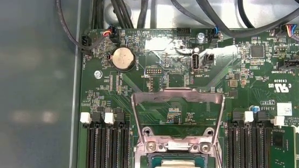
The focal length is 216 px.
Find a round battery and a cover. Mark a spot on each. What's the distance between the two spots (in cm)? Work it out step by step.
Round battery: at (122, 59), depth ≈ 19.2 cm
Cover: at (179, 96), depth ≈ 19.1 cm
Gap across the image ≈ 6.0 cm
Depth gap = 19.2 − 19.1 = 0.1 cm
Total distance = √(gap across the image² + depth gap²) = √(6.0² + 0.1²) = 6.0 cm
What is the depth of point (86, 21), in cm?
20.8
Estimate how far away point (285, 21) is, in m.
0.187
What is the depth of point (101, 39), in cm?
18.4
